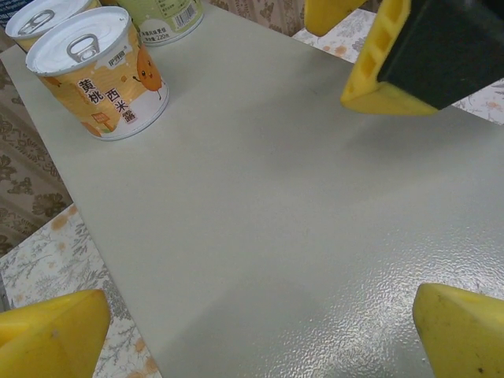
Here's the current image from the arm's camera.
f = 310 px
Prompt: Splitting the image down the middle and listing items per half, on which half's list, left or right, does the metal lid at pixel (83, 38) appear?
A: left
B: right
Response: A

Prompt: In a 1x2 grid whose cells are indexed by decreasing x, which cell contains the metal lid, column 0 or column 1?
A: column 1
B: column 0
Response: A

